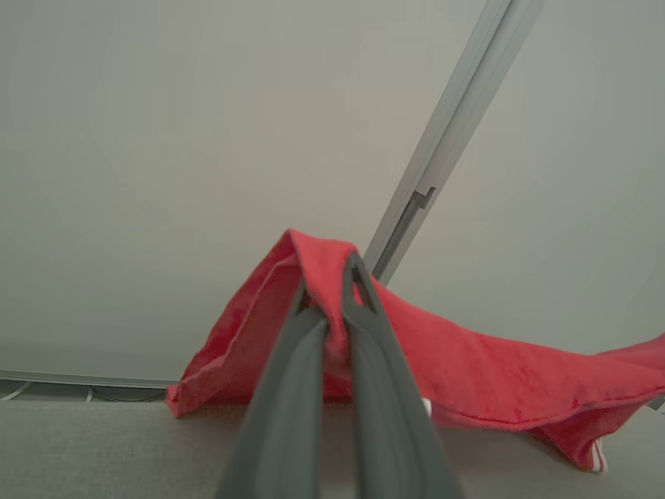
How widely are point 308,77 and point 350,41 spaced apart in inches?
2.23

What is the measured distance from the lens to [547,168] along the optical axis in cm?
47.1

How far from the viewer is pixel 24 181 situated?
352mm

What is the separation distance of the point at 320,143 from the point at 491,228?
0.973ft

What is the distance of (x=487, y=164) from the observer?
45.0cm

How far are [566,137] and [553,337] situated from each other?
1.432ft

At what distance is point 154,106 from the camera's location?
0.341 meters

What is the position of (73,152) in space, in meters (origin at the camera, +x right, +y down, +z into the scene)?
(-0.268, -0.100, 0.348)

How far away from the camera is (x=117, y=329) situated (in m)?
0.468

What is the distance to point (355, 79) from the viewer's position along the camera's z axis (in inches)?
14.30

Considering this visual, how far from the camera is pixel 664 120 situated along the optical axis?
1.534 ft

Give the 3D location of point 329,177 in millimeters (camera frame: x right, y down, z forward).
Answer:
(-4, -88, 416)

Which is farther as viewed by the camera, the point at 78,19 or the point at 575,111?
the point at 575,111

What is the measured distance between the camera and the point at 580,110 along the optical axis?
1.421ft

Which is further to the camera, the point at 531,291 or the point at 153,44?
the point at 531,291

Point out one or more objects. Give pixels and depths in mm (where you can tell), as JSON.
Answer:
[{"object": "garment", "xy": [490, 375]}, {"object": "metal post", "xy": [449, 132], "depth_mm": 418}]

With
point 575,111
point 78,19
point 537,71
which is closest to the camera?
point 78,19

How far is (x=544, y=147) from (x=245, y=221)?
417 mm
